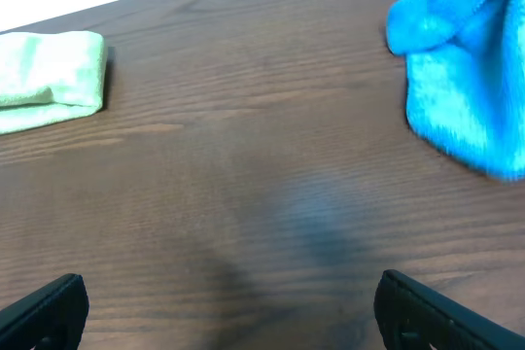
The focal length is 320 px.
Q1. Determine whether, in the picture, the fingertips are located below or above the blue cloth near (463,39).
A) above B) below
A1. B)

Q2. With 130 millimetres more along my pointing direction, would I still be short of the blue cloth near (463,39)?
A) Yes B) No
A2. A)

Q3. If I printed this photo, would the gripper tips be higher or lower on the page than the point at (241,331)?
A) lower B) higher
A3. B)

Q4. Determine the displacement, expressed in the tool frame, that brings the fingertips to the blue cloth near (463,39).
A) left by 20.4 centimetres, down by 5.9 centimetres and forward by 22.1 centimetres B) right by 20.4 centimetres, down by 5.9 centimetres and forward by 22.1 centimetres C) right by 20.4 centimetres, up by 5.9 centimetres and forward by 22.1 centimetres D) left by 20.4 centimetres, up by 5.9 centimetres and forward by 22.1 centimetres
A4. C)

